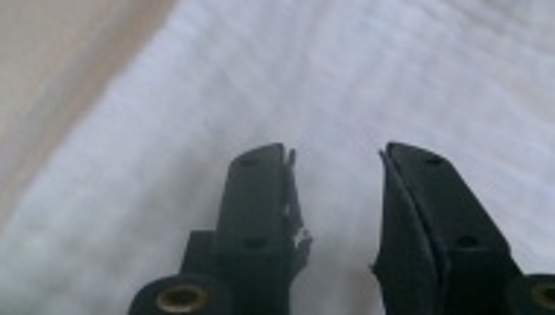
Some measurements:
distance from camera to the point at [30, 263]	116 mm
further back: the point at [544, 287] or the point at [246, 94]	The point at [246, 94]
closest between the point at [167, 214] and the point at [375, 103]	The point at [167, 214]
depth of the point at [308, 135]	142 mm
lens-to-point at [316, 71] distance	159 mm
